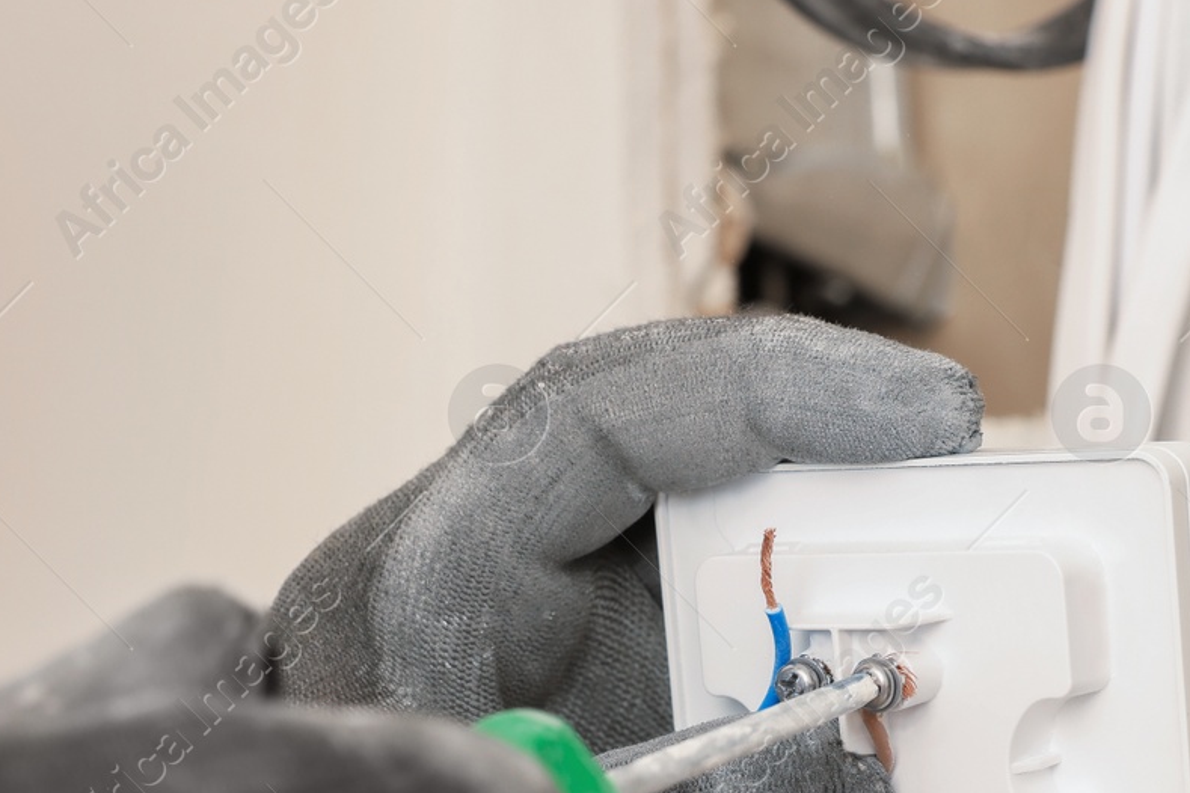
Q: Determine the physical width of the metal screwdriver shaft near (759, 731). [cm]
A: 0.5
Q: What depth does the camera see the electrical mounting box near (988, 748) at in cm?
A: 33.3
